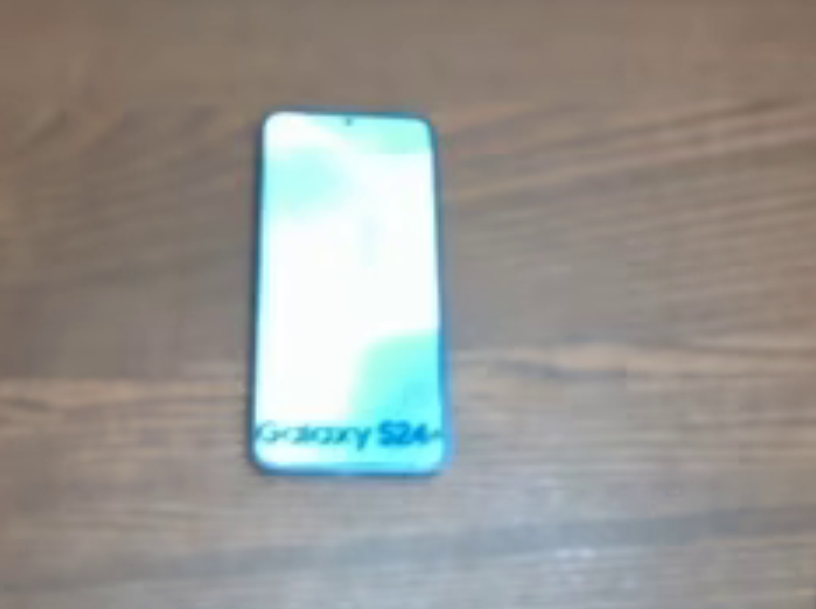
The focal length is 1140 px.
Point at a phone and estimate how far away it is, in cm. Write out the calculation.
Pixel: (351, 369)
Opposite edges: (257, 294), (439, 294)
Apparent size = 439 - 257 = 182 px
Real size ≈ 7.3 cm
Distance = focal length · real size / apparent size = 1140 · 7.3 / 182 = 45.7 cm
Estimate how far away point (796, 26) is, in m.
0.565
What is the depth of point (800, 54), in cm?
55.7
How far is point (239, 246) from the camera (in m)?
0.469
